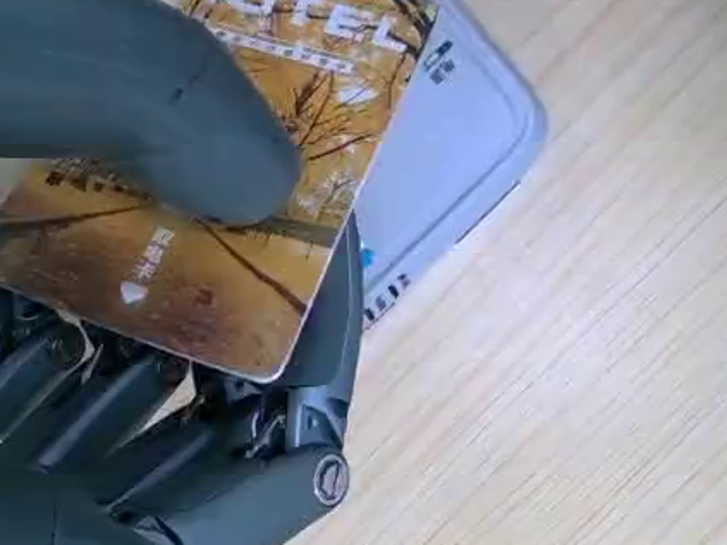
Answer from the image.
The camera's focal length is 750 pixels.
depth reading for the reader @ x=452, y=122 - 17.6 centimeters
real distance the spot at x=643, y=542 to the spot at x=703, y=356 - 5.7 centimeters
the spot at x=511, y=291 distance from lens - 20.7 centimeters
distance from camera to the spot at x=408, y=344 - 20.1 centimeters
